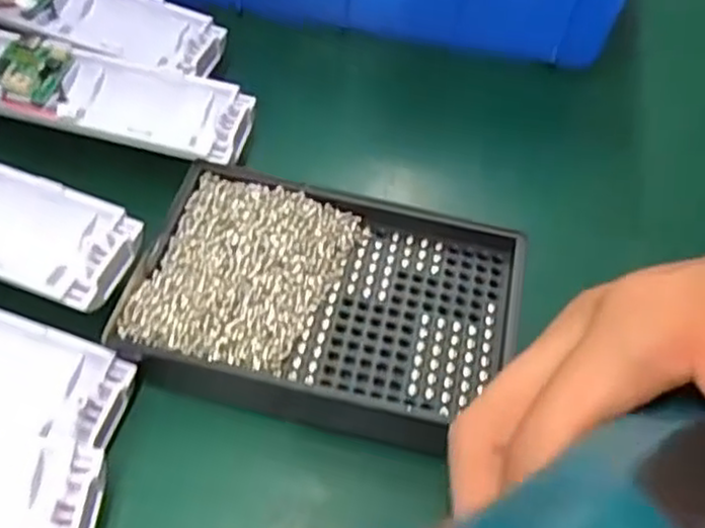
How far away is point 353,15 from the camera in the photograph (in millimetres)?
393

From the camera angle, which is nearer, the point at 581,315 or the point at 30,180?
the point at 581,315

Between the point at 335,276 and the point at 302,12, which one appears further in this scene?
the point at 302,12

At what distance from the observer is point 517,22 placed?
0.38m

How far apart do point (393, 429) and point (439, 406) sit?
0.060ft

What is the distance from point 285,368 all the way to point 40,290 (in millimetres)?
88

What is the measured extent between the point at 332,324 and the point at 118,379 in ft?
0.25

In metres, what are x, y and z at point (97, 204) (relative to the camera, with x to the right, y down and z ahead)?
(-0.094, -0.022, 0.278)

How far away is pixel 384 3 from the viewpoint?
38.4 centimetres

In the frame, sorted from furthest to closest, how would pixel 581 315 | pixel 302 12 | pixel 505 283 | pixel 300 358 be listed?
pixel 302 12, pixel 505 283, pixel 300 358, pixel 581 315

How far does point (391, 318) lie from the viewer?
279mm

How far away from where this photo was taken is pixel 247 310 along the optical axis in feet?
0.88

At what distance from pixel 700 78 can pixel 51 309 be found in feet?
1.74

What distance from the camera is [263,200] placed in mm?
294

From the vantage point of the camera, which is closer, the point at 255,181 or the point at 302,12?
the point at 255,181

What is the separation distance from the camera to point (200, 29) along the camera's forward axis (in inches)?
13.62

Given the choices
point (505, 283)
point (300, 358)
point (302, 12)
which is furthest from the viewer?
point (302, 12)

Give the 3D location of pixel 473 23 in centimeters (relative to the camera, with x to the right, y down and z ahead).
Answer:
(6.2, -12.3, 38.7)

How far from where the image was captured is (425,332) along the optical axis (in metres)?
0.28

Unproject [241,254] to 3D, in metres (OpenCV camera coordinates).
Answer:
(-0.041, -0.004, 0.278)

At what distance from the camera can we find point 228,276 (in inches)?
10.76

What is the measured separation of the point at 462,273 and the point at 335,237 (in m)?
0.05

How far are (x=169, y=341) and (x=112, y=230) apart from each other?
0.05m
